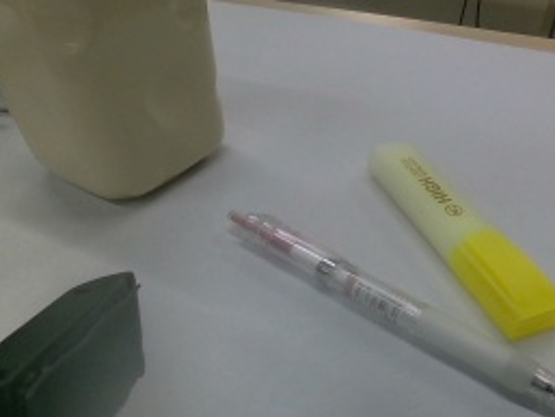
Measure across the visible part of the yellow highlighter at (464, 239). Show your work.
Physical span ≈ 2.3 cm
Endpoints: (443, 258), (487, 220)
Apparent span = √((487 - 443)² + (258 - 220)²) = 58 px
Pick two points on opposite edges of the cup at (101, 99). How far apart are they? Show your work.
Physical span ≈ 9.4 cm
Endpoints: (5, 99), (219, 99)
Apparent span = 219 - 5 = 214 px
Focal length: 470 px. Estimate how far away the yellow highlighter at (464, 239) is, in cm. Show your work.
Depth = focal length · physical span / apparent span = 470 · 2.3 / 58 = 18.6 cm
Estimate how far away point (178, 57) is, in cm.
20.1
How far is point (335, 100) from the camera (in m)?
0.304
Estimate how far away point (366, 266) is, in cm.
18.8
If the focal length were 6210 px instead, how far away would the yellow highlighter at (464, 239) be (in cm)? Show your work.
Depth = focal length · physical span / apparent span = 6210 · 2.3 / 58 = 246.3 cm
